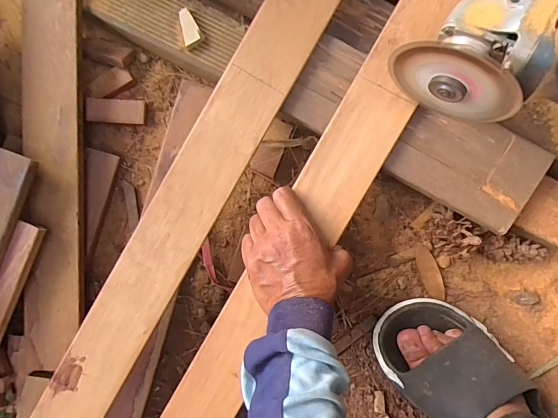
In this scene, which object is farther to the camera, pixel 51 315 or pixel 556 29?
pixel 51 315

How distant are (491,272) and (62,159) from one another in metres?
0.494

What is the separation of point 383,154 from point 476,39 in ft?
0.392

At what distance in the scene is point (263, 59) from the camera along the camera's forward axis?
0.366 meters

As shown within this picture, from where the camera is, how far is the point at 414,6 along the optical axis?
353 mm

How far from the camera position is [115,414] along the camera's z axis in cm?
40.3

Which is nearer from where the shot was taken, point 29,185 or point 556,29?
point 556,29

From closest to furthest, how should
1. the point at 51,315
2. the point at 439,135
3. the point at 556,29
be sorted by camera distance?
1. the point at 556,29
2. the point at 439,135
3. the point at 51,315

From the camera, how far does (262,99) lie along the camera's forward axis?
367mm

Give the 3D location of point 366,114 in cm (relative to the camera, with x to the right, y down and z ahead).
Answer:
(8.6, -9.3, 36.2)

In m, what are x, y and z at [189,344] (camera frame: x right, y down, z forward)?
(-0.105, 0.158, 0.432)

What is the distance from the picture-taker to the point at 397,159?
0.369 meters

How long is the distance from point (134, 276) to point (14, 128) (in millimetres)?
257

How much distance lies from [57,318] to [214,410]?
198mm

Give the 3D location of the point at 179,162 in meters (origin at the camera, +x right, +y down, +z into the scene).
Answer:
(-0.099, -0.046, 0.370)

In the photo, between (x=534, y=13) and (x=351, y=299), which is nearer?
(x=534, y=13)

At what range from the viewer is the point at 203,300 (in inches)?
16.98

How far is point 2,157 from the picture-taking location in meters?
0.379

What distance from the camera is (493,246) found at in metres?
0.398

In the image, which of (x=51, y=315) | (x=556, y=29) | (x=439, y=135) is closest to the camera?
(x=556, y=29)

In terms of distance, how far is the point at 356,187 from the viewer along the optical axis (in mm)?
363

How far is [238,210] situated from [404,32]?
0.833 feet

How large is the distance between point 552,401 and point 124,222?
520 mm
